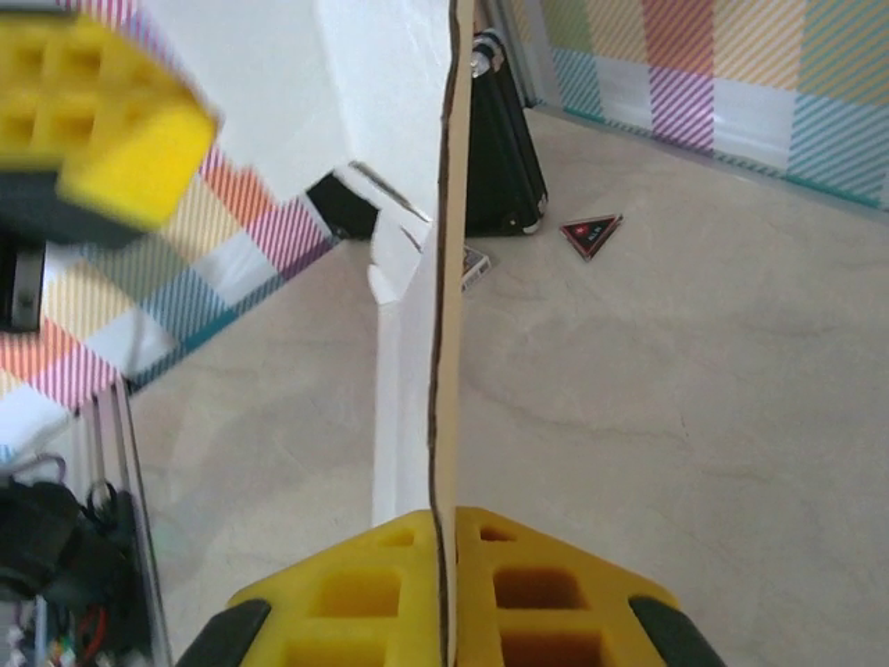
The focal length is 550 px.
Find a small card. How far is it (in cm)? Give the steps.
Location: (588, 235)
Opposite edges: (573, 245), (611, 214)
Size in pixels = √((611 − 573)² + (245 − 214)²) = 49 px
Physical size ≈ 5.5 cm
Distance = focal length × physical size ÷ size in pixels = 550 × 5.5 ÷ 49 = 61.7 cm
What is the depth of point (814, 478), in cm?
36.1
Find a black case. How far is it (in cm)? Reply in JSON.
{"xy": [507, 195], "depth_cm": 57.3}
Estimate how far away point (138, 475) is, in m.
0.621
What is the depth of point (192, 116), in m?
0.145
